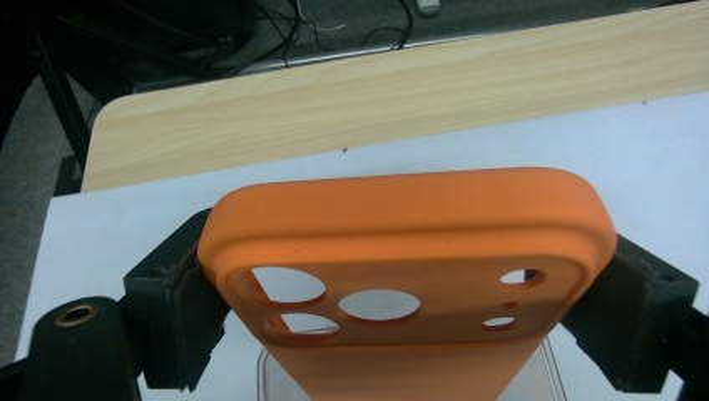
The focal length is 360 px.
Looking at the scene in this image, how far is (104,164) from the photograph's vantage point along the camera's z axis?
283 mm

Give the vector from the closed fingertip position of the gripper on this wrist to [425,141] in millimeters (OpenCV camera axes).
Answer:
(38, -47, 130)

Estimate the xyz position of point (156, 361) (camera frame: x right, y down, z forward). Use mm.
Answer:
(-38, 31, 69)

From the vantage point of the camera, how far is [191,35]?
113.0 centimetres

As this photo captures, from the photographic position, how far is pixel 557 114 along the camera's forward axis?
26.6cm

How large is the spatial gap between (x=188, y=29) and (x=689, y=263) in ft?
4.21

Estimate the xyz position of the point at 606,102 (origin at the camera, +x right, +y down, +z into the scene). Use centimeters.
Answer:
(18.6, -7.2, 26.6)

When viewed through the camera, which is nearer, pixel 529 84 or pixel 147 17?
pixel 529 84

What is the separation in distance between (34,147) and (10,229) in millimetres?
278

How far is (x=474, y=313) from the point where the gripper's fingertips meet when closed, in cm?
4.5

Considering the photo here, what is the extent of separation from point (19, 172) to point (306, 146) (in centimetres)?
133.1

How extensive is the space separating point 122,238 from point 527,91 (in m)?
0.31

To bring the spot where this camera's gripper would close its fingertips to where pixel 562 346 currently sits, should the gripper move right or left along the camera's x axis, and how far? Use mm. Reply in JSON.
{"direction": "right", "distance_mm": 99}

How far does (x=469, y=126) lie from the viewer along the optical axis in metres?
0.27

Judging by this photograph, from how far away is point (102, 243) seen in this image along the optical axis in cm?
23.5

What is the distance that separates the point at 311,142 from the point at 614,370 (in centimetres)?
23.5

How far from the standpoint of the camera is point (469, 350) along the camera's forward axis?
3.47 inches

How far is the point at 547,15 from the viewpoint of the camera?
1.16 m

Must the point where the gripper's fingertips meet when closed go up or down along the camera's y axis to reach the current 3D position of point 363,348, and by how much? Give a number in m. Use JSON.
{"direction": "down", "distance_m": 0.028}

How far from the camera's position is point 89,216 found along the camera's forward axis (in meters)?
0.24

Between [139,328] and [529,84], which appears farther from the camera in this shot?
[529,84]

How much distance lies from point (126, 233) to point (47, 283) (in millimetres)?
55

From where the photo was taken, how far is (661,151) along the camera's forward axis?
8.83 inches

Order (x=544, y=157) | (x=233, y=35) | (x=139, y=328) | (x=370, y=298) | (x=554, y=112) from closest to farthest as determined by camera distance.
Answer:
(x=139, y=328) < (x=370, y=298) < (x=544, y=157) < (x=554, y=112) < (x=233, y=35)

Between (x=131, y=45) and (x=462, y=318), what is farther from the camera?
(x=131, y=45)

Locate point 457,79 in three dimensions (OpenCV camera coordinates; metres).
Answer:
(0.081, -0.096, 0.287)

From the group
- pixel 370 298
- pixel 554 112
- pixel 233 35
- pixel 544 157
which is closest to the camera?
pixel 370 298
